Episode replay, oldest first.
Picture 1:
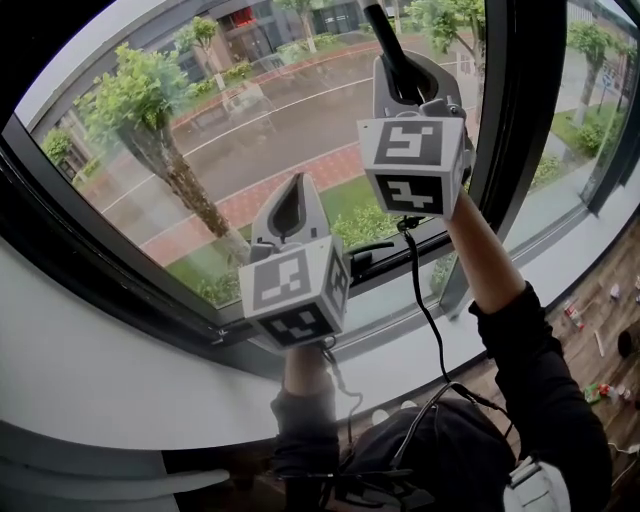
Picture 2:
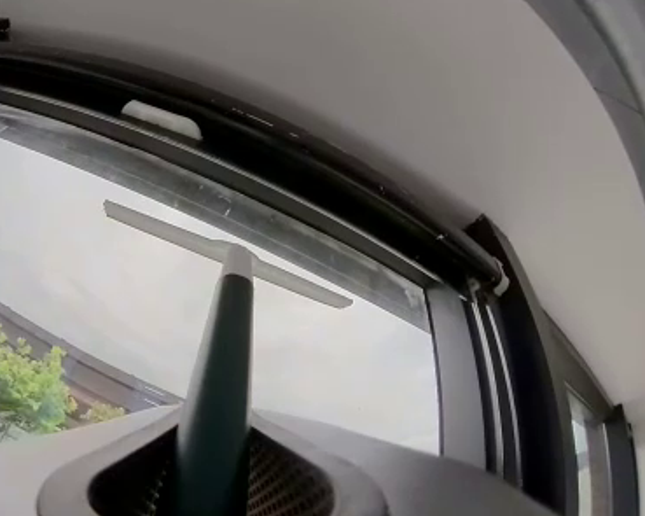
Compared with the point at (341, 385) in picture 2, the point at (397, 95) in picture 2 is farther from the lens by 7 cm.
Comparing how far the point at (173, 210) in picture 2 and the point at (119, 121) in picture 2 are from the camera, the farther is the point at (173, 210) in picture 2.
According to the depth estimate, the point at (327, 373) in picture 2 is 25 cm from the camera.
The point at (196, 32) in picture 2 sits 25 cm from the camera.
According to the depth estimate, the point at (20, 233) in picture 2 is 15 cm from the camera.
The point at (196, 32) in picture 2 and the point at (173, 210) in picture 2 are 24 cm apart.
